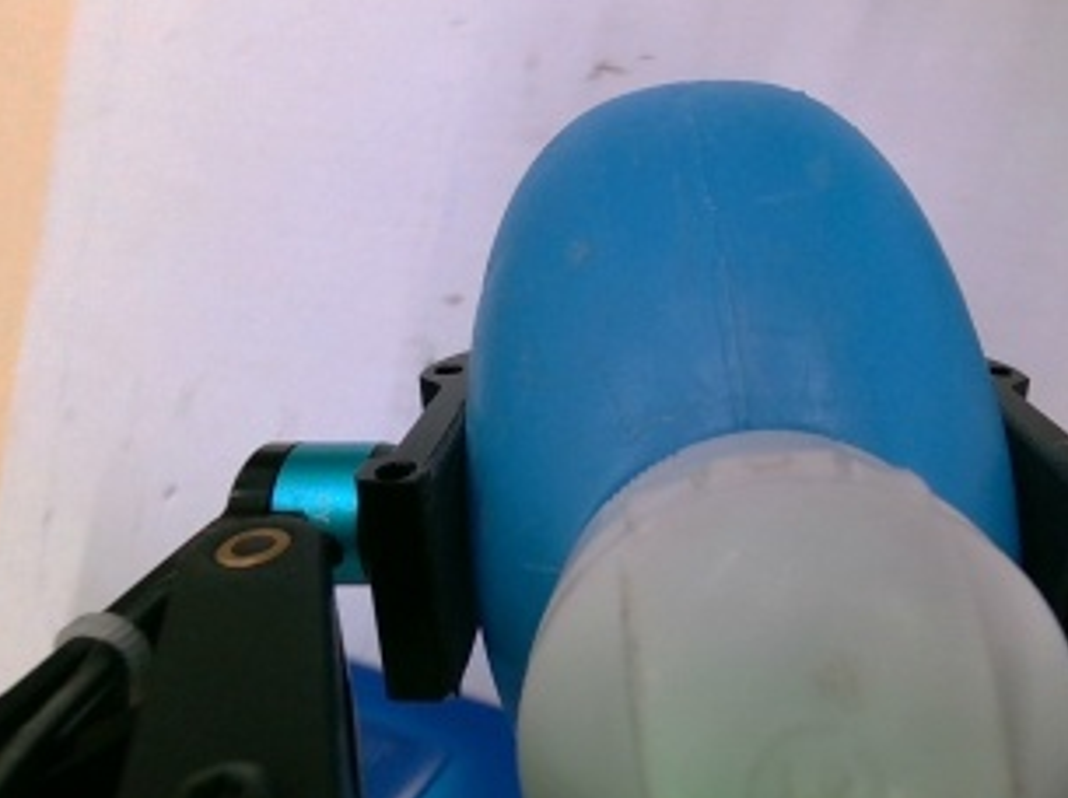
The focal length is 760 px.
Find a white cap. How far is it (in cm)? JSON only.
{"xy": [800, 656], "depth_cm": 5.4}
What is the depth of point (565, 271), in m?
0.088
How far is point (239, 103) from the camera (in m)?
0.353
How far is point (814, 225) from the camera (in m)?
0.087
